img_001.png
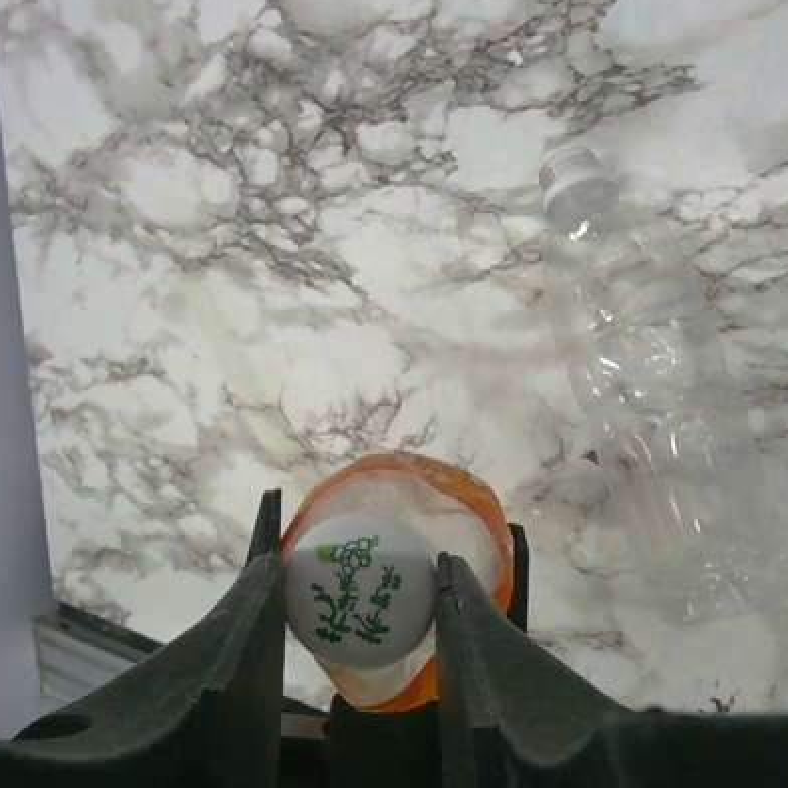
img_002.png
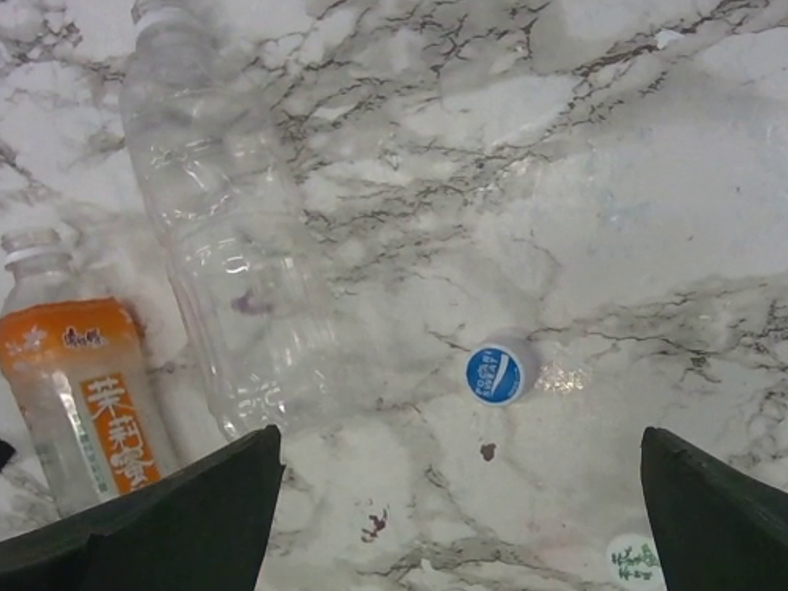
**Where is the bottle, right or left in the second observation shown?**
left

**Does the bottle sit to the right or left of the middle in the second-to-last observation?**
right

